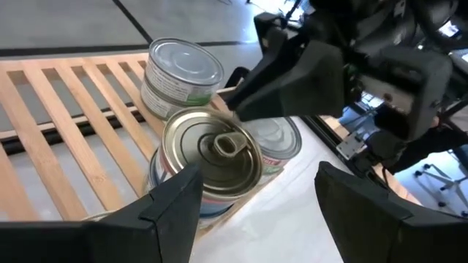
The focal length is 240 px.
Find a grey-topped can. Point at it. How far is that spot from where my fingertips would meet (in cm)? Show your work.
Where the fingertips would meet: pixel (258, 174), depth: about 11.0 cm
Grey-topped can: pixel (184, 72), depth: about 25.5 cm
Ahead = object depth - fingertip depth = 25.5 - 11.0 = 14.5 cm
Right of the fingertips: about -6.6 cm
Down from the fingertips: about -8.5 cm
Distance = sqrt(ahead^2 + right^2 + down^2) = sqrt(14.5^2 + (-6.6)^2 + (-8.5)^2) = 18.1 cm
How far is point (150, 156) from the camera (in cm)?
24.6
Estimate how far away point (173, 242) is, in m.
0.070
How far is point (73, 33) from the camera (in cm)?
189.0
